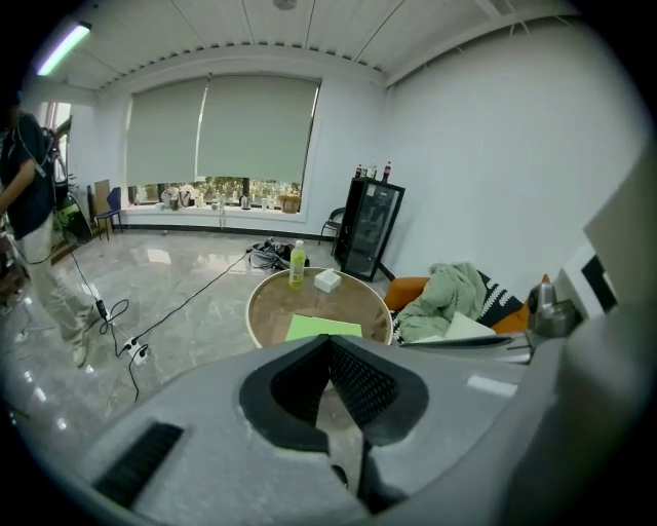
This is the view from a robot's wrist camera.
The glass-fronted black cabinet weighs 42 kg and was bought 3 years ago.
Input: How far away from the viewer does the spot seen at 329,280 sit? (Unit: cm)
Output: 70.3 cm
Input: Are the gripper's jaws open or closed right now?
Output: They are open
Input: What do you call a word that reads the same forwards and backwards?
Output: A palindrome
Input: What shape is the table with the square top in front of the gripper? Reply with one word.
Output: Round
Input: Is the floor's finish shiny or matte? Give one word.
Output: Shiny
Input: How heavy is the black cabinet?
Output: 42 kg
Input: whats closer to the camera the spot seen at 298,265 or the spot seen at 324,328
Output: The spot seen at 324,328
